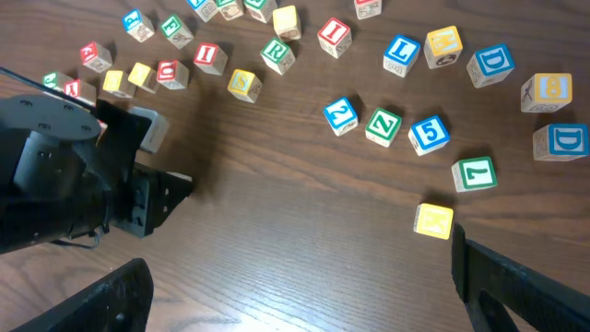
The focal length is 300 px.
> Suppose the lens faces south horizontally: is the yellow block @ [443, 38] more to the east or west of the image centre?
west
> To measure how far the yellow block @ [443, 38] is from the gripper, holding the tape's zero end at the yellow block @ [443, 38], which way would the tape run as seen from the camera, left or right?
left
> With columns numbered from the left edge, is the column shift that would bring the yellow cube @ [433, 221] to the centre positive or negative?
negative
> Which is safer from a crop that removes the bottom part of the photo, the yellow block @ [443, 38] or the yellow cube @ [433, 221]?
the yellow block
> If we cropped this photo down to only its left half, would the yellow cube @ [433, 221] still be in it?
no
